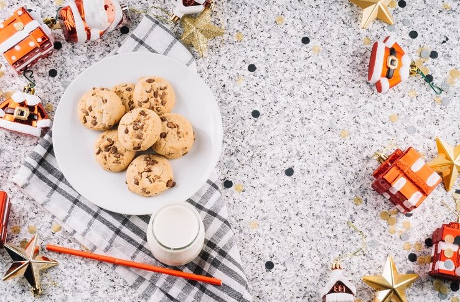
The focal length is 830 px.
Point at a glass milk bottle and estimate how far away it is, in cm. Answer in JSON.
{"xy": [175, 233], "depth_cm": 93.6}
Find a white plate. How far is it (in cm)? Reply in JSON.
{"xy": [85, 138], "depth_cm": 96.6}
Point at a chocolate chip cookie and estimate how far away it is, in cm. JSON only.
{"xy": [149, 175], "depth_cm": 93.9}
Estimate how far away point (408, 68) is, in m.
1.003
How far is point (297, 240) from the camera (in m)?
1.004
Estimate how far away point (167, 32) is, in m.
1.005
